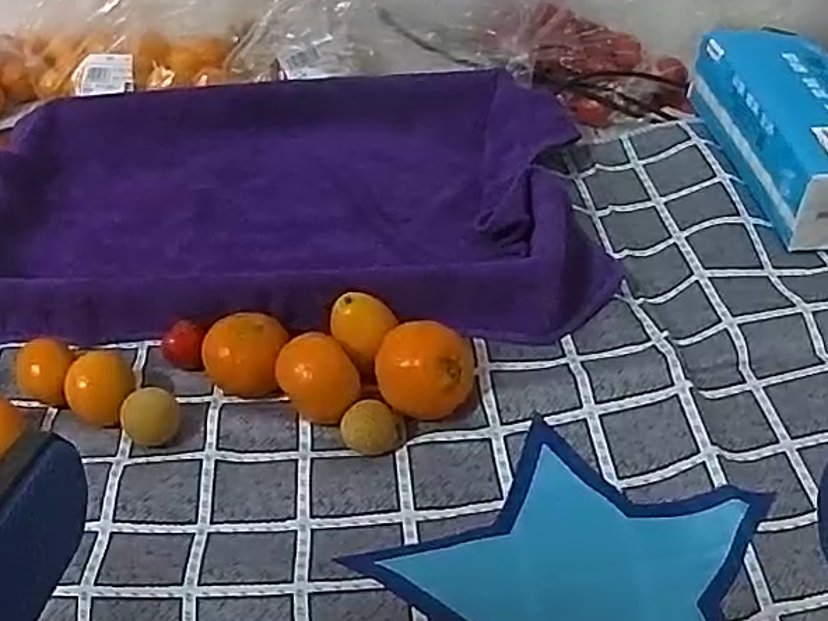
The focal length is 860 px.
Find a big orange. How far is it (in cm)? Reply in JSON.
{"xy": [424, 364], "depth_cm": 36.1}
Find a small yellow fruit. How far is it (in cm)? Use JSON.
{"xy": [369, 427], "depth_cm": 35.4}
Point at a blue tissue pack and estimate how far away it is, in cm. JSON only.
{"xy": [804, 143], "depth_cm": 44.0}
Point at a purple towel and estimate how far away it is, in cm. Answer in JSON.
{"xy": [122, 218], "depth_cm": 50.1}
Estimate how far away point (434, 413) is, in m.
0.364
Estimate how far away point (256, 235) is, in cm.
48.4
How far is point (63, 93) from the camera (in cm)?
62.7
